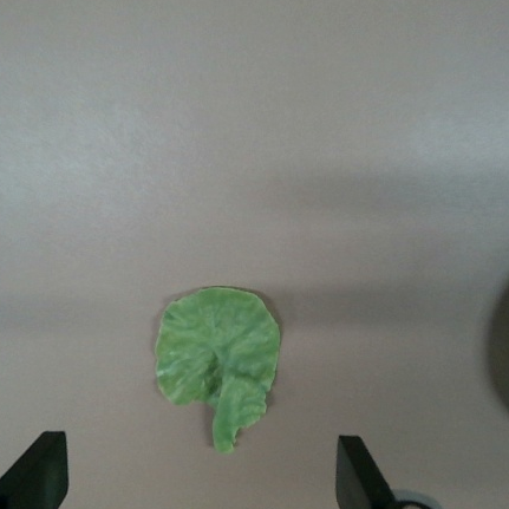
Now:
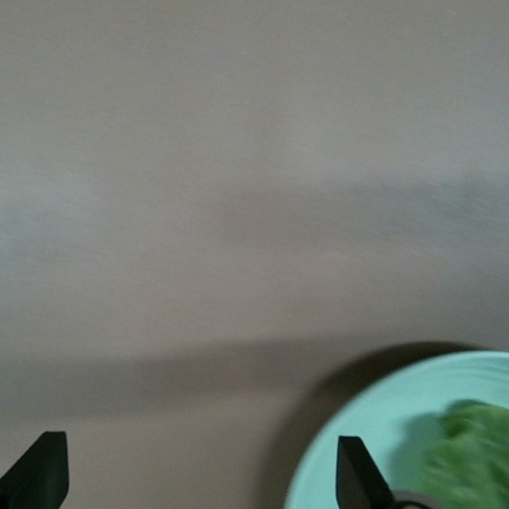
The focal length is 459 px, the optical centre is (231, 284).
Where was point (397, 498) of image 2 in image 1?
on the gripper
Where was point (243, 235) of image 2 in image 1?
out of view
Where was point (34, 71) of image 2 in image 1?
[405, 34]
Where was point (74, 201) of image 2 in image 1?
[418, 123]
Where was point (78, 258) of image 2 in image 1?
[414, 162]
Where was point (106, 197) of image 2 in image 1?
[439, 122]
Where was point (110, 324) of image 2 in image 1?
[428, 208]
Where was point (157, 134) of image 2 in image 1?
[479, 80]
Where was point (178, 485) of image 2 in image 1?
[454, 321]
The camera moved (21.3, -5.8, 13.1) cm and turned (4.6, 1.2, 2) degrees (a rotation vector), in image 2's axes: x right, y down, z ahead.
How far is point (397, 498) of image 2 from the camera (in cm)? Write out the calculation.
In image 1: it moves with the camera, so can't triangulate
Depth by eye ≈ 11.8 cm
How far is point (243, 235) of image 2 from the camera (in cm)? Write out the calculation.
In image 1: out of view, so can't triangulate
Depth by eye ≈ 23.8 cm
